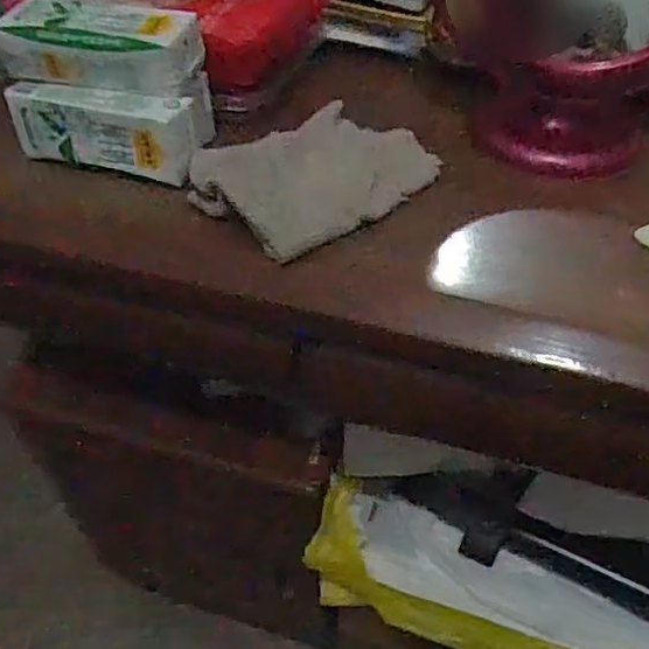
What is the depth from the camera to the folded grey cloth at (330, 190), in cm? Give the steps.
Edge pixels: (207, 215), (417, 138)
Real size across the view ~ 14.7 cm
Size in the image = sqrt((417 - 207)**2 + (215 - 138)**2) = 224 px
Focal length ~ 720 px
Distance = focal length * real size / size in the image = 720 * 14.7 / 224 = 47.2 cm
